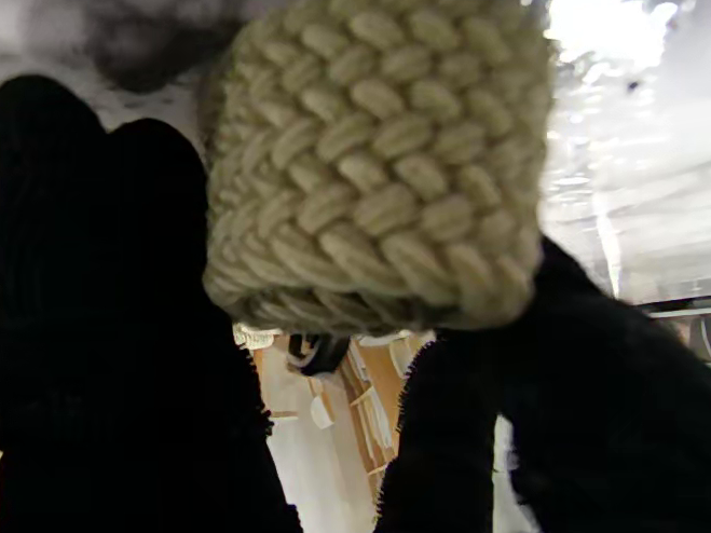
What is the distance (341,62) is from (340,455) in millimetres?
928

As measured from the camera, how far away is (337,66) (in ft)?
0.21

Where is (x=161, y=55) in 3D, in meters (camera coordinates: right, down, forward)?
(-0.024, -0.027, 0.071)

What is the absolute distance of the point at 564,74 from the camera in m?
0.10

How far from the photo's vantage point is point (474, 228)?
2.60 inches

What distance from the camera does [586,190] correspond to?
0.608 feet

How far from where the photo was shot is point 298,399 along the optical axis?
0.90 metres

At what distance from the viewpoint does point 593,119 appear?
0.12 metres

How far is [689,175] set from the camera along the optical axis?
18.4 centimetres

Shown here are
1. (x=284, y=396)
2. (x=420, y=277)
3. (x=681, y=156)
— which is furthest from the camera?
(x=284, y=396)

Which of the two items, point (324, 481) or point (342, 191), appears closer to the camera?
point (342, 191)

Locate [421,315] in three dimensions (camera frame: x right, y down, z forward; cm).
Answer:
(0.7, 0.5, 6.9)

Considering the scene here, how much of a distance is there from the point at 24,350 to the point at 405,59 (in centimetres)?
5.5

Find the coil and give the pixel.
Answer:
(380, 161)

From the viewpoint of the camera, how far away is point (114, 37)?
0.214 feet

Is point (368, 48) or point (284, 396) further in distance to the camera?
point (284, 396)
